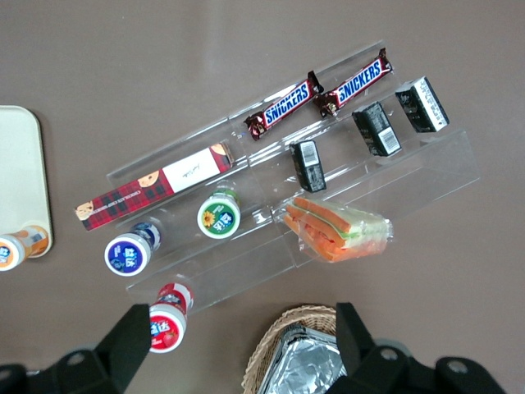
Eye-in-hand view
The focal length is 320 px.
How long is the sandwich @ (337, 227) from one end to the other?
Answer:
It's 0.141 metres long.
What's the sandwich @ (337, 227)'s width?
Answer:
Looks like 0.066 metres.
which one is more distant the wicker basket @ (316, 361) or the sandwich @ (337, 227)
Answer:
My answer is the wicker basket.
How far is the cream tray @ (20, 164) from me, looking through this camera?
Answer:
I'd say 0.550 metres.
